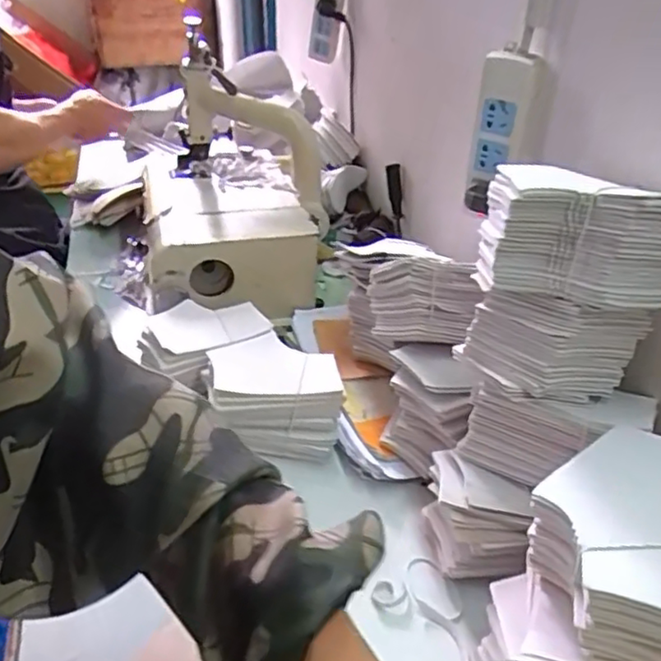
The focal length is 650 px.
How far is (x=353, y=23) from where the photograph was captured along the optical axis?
43.68 inches

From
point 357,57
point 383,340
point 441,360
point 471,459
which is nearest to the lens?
point 471,459

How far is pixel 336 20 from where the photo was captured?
3.653 feet

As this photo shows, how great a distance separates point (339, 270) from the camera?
1.046m

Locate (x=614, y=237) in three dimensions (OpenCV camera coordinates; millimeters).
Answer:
(202, -66, 459)

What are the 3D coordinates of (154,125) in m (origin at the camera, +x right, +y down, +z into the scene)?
(-0.379, -0.443, 1.395)

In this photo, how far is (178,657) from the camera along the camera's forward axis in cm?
47.2

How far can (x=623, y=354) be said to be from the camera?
513 mm

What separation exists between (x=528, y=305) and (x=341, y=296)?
1.694ft

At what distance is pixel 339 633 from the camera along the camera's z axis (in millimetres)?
291

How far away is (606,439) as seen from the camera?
1.560ft

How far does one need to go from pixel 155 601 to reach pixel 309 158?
68.2 cm

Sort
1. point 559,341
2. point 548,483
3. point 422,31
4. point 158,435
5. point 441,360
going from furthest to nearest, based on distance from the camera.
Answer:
1. point 422,31
2. point 441,360
3. point 559,341
4. point 548,483
5. point 158,435

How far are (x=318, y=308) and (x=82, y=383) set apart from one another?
56.5cm

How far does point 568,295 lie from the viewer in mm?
489

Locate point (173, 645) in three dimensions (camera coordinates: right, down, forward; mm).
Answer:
(-117, 235, 482)

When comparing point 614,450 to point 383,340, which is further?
point 383,340

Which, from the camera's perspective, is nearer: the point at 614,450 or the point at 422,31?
the point at 614,450

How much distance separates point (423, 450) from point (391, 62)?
682 millimetres

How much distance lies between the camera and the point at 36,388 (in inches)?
12.12

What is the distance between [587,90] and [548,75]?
0.060m

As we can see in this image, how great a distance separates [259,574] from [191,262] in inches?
23.03

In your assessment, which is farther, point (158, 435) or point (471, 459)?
point (471, 459)
